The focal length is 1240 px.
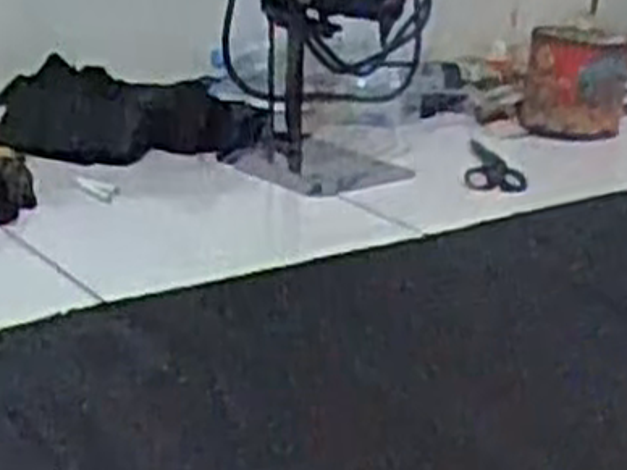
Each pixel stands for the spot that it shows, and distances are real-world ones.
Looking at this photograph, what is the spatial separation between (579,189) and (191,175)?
0.487 meters

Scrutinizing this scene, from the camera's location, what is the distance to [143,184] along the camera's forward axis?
1524 millimetres

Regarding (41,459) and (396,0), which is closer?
(41,459)

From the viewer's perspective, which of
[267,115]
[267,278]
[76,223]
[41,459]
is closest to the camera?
[41,459]

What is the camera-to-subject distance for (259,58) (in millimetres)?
1991

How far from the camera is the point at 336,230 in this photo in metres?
1.559

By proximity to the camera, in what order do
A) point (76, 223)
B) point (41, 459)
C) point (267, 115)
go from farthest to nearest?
point (267, 115), point (76, 223), point (41, 459)

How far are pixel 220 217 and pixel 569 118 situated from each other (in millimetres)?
560

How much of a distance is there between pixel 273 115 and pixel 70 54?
0.717 m

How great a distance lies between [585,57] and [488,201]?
1.423ft

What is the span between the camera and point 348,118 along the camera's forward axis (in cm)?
171.0

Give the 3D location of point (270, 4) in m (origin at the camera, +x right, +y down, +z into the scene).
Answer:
(-0.053, -0.286, 1.526)

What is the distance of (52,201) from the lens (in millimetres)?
1488

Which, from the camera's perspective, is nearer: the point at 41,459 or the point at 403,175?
the point at 41,459

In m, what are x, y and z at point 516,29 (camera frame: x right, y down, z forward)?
(0.390, -0.395, 2.359)

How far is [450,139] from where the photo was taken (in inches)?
67.53

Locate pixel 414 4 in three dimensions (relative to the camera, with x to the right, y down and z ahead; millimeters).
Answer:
(126, -289, 1532)

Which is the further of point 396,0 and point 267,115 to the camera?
point 267,115

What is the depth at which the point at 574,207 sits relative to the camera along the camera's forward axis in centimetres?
147.9

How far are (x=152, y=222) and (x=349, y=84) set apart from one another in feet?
1.076

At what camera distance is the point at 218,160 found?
1.600 m

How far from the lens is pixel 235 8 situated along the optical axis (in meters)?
1.786

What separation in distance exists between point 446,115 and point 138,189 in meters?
0.549
